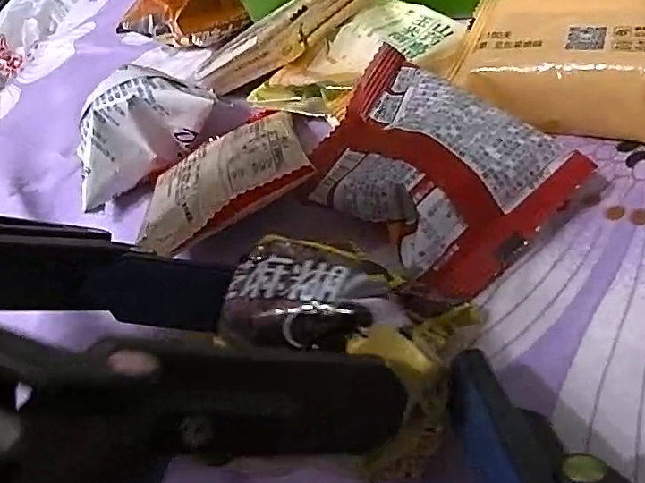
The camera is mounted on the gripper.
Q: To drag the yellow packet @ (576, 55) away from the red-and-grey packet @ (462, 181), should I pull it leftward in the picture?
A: No
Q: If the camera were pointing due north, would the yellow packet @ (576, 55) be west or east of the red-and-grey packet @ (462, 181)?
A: East
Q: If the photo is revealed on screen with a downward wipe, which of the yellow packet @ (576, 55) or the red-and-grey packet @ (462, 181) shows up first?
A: The yellow packet
